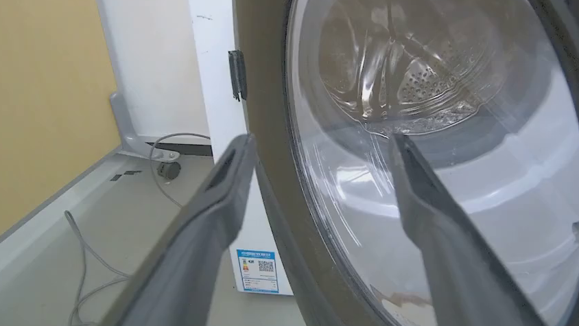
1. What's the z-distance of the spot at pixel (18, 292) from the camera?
0.791 m.
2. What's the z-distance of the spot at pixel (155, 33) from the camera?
0.997 m.
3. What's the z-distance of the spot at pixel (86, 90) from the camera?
0.981 m.
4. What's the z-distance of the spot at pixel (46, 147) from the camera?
0.899 m.
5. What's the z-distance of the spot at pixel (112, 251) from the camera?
0.869 m.
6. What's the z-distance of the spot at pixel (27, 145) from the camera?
0.850 m.
